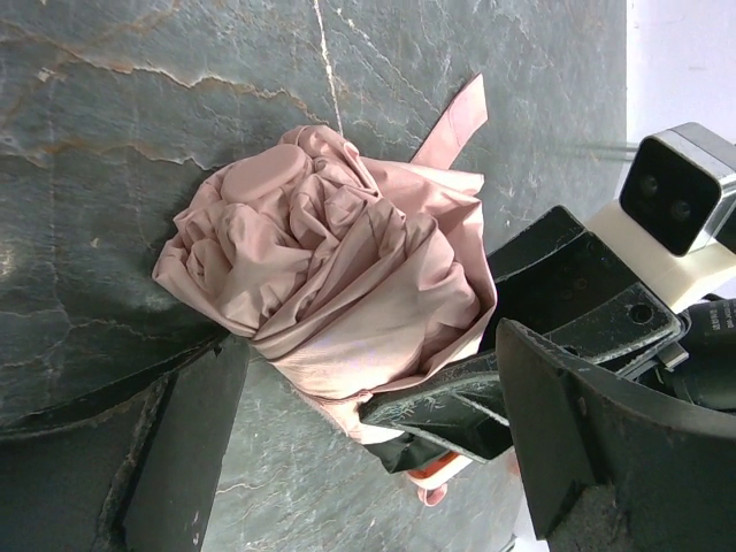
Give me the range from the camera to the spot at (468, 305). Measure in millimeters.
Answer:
143 millimeters
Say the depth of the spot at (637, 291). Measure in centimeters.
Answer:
17.5 centimeters
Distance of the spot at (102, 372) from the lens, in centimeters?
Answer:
11.6 centimeters
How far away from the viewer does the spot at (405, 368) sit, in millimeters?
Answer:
151 millimeters
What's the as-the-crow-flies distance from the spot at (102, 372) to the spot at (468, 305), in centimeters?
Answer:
10.5 centimeters
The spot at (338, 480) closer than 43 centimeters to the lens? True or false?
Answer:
True
